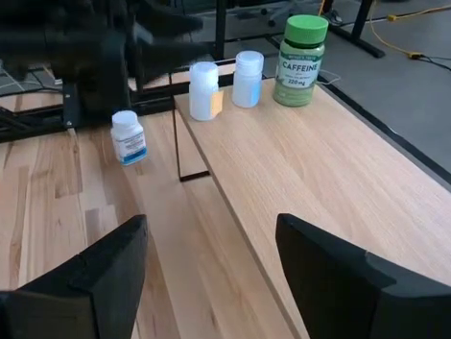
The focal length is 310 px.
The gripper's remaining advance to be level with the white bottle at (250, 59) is two hundred seventy-seven millimetres.
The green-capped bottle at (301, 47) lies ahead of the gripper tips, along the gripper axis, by two hundred sixty-eight millimetres.
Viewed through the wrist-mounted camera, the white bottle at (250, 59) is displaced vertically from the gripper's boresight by fifty-four millimetres up.
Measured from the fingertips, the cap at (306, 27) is three hundred one millimetres away.
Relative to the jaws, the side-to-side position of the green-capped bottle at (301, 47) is one hundred fourteen millimetres right.
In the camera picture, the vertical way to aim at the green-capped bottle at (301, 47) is up.
